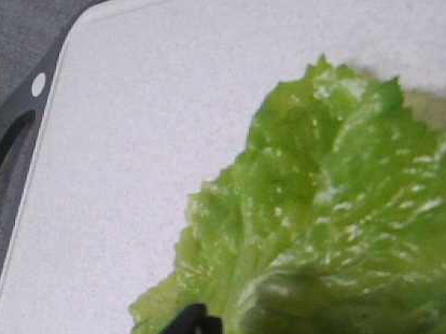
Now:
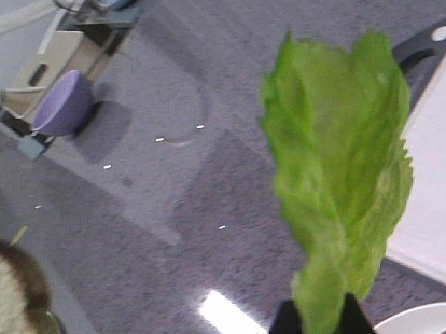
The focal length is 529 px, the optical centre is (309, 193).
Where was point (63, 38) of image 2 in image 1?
out of view
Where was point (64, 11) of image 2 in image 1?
out of view
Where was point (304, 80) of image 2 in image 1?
out of view
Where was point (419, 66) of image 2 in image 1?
[30, 134]
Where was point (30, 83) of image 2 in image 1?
out of view
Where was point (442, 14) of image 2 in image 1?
[47, 51]
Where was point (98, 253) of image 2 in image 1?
out of view
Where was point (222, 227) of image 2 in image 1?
out of view
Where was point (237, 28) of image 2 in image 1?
out of view
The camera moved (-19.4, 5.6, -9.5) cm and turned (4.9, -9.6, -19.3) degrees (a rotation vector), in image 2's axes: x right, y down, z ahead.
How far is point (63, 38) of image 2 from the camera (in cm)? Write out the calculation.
Same point in image 1: out of view, so can't triangulate
Estimated depth ~ 139.0 cm
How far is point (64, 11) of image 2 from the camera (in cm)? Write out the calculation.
Same point in image 1: out of view, so can't triangulate
Estimated depth ~ 136.6 cm
